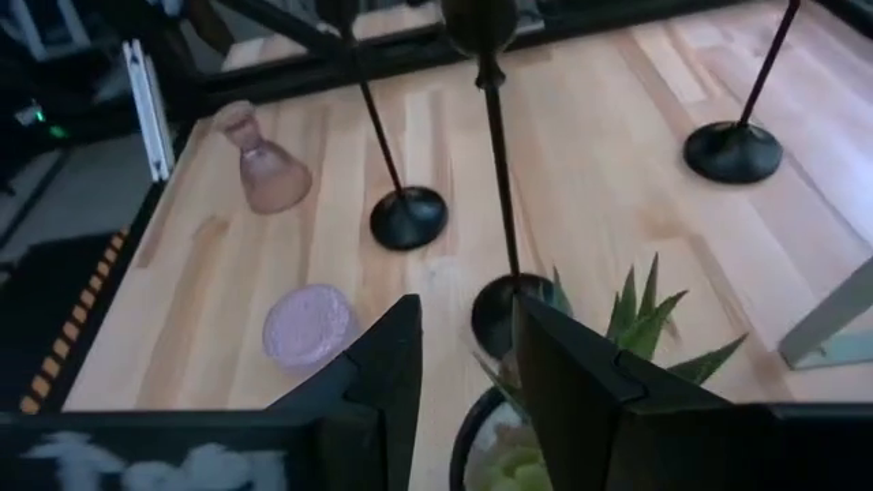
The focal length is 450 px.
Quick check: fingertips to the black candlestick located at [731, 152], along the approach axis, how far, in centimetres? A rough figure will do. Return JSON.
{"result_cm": 25}

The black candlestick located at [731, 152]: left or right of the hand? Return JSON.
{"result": "right"}

